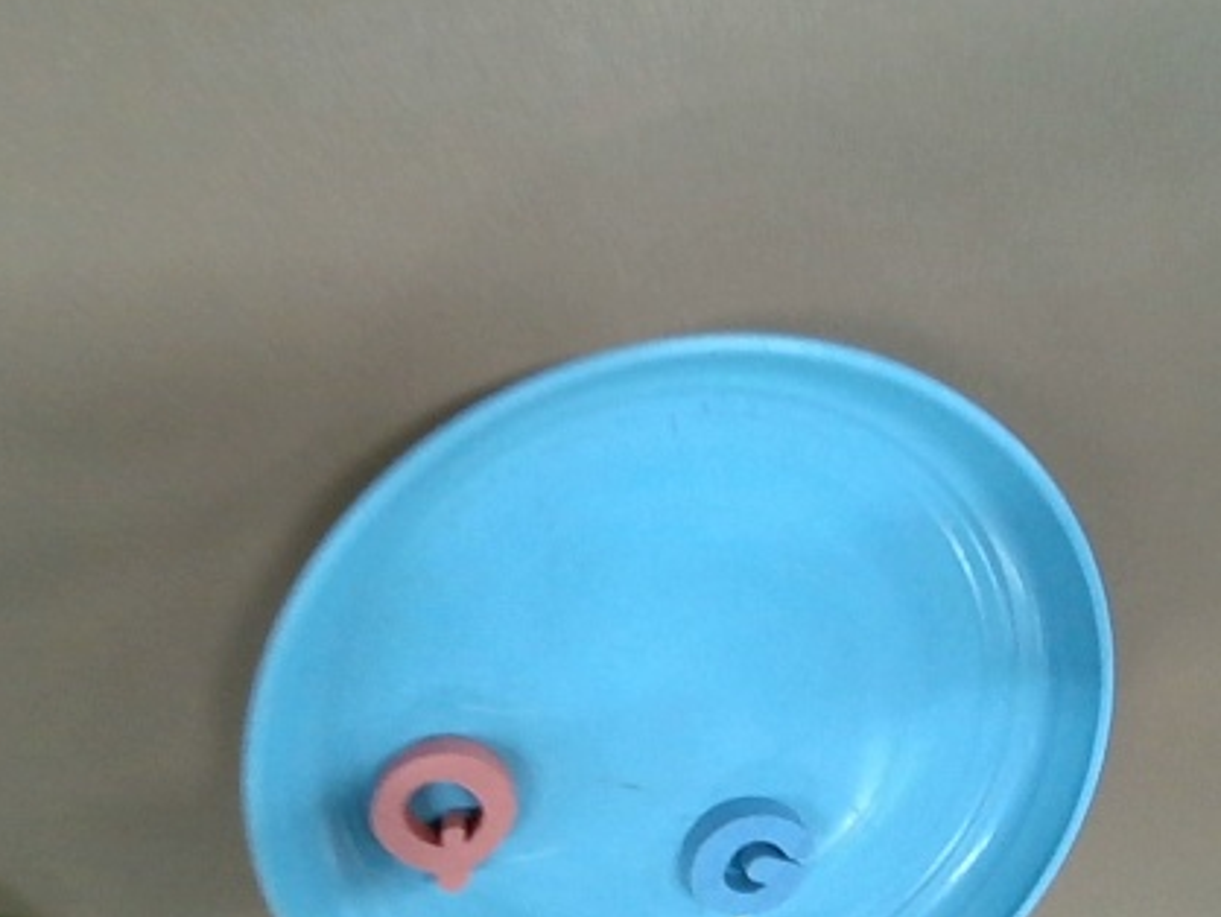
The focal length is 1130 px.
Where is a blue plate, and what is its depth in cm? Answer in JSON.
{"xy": [699, 573], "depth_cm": 25.8}
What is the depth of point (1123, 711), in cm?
30.2
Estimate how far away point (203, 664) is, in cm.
24.8
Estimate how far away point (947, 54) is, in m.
0.229
